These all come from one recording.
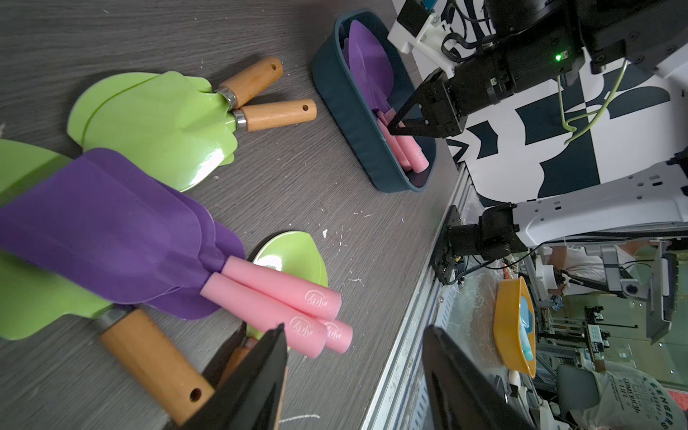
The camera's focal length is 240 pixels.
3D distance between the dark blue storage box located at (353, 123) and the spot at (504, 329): 63.8 cm
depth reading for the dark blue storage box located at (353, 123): 31.8 cm
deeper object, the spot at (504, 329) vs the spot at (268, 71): the spot at (504, 329)
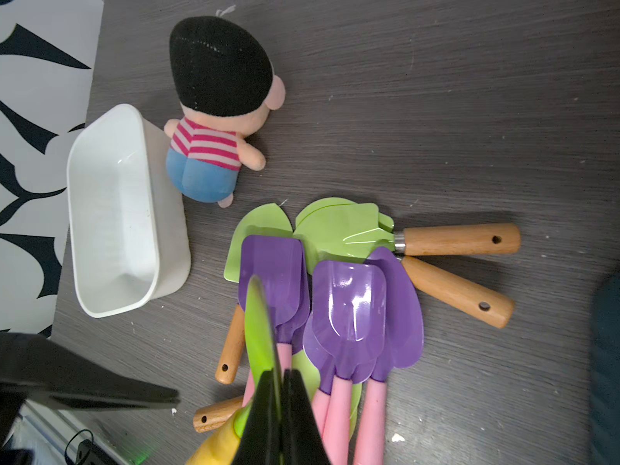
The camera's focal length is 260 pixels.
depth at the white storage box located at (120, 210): 39.8 cm
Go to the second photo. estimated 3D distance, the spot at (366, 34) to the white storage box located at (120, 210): 41.8 cm
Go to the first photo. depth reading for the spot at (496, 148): 68.5 cm
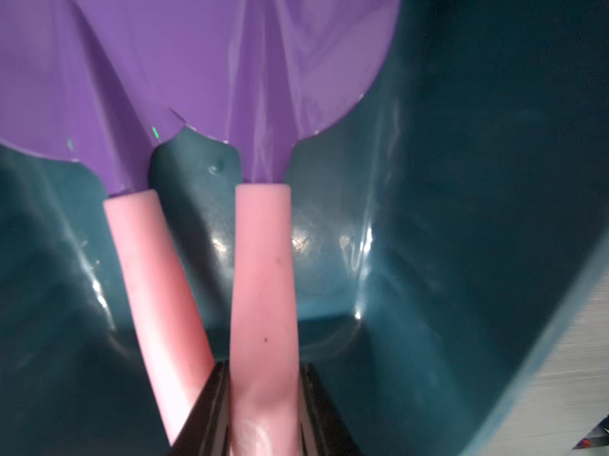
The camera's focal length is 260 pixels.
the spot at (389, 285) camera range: 12.8 cm
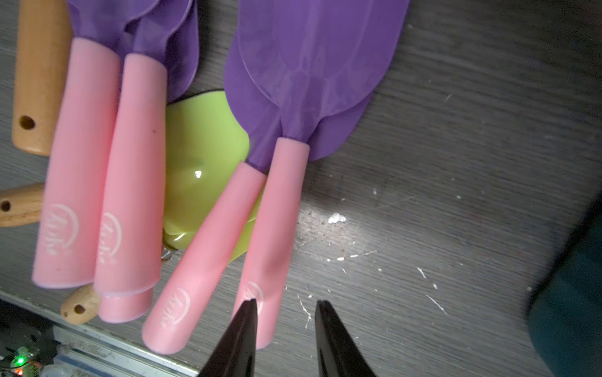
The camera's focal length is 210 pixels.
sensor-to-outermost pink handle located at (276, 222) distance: 9.9 cm
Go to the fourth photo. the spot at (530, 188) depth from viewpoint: 11.0 cm
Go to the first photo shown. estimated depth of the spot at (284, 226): 25.3 cm
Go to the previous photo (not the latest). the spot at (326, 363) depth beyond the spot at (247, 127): 7.6 cm
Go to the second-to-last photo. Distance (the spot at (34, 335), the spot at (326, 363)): 14.0 cm
